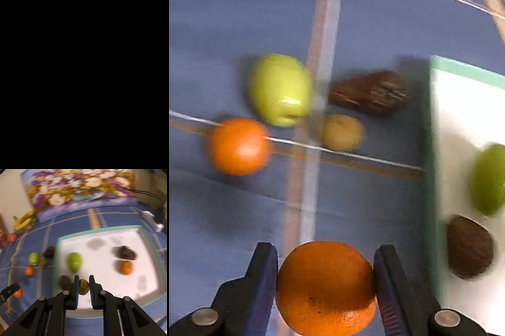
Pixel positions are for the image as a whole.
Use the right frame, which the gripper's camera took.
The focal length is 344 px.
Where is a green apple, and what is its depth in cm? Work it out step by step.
Position in the image: (281, 97)
Edges: (246, 86), (313, 95)
Span in pixels = sqrt((313 - 246)^2 + (95 - 86)^2) = 68 px
True span: about 4.3 cm
Distance from the camera = focal length * true span / span in pixels = 344 * 4.3 / 68 = 21.8 cm
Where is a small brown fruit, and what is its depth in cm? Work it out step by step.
Position in the image: (341, 132)
Edges: (322, 128), (363, 139)
Span in pixels = sqrt((363 - 322)^2 + (139 - 128)^2) = 42 px
True span: about 2.8 cm
Distance from the camera = focal length * true span / span in pixels = 344 * 2.8 / 42 = 22.9 cm
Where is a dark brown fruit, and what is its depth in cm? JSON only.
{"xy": [372, 99], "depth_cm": 23.2}
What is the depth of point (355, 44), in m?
0.271
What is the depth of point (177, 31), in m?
0.242
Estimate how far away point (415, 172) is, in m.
0.236
